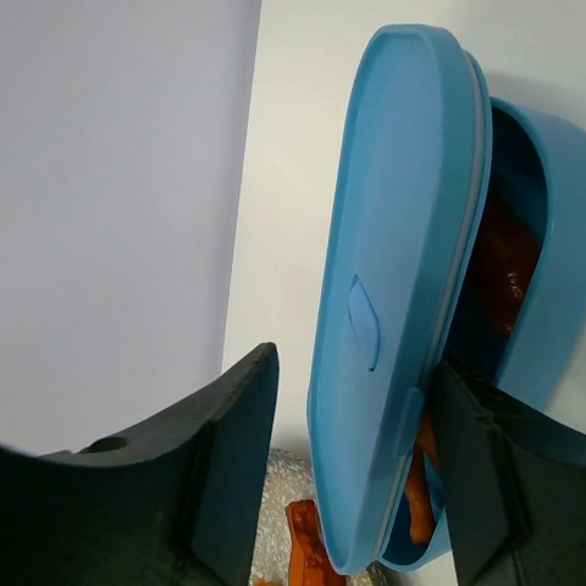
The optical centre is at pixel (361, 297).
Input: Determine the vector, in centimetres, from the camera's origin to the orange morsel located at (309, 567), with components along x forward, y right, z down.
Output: (29.0, -3.2, 16.6)
